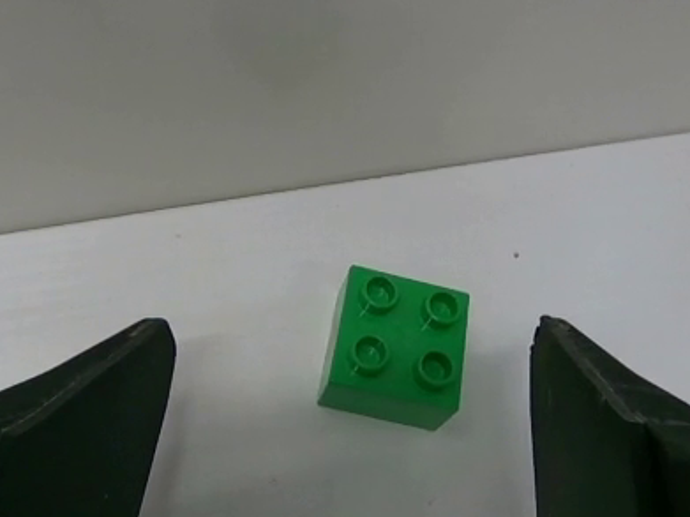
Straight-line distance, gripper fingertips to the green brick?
approximately 2.1 cm
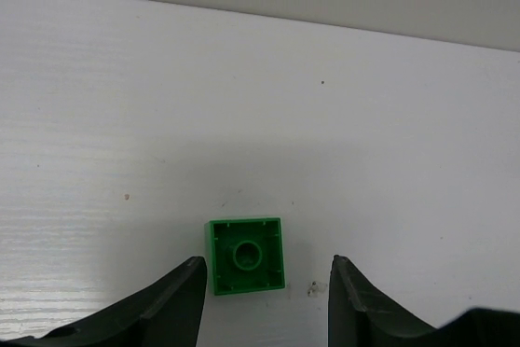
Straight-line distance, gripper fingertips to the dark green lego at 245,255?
approximately 1.9 cm
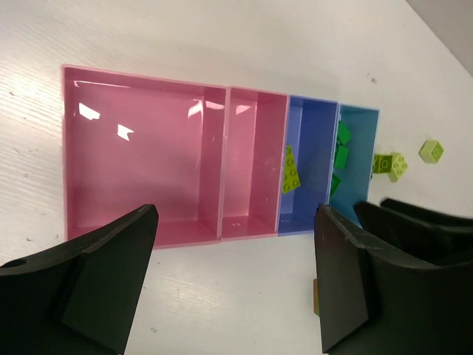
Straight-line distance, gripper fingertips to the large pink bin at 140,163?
approximately 21.8 cm
